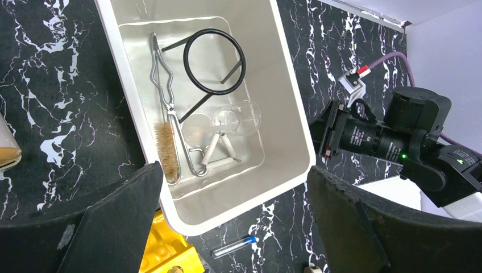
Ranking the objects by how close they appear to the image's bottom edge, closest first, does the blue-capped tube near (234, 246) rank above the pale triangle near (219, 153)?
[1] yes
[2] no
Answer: 1
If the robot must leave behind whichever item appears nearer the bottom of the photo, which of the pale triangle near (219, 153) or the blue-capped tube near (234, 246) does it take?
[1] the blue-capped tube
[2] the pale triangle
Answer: 2
